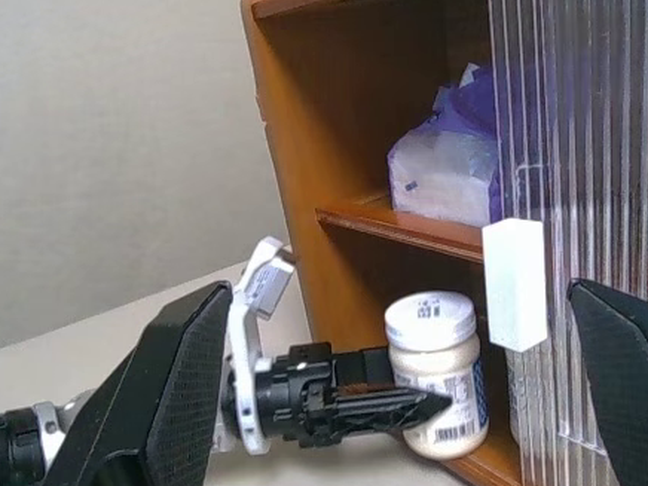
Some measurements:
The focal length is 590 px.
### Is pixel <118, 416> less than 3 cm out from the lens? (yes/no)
no

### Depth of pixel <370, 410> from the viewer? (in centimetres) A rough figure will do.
approx. 34 cm

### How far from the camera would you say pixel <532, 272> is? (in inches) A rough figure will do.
approx. 10 in

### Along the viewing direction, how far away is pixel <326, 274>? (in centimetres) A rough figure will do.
approx. 45 cm

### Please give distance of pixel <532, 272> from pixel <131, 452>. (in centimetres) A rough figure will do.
approx. 22 cm

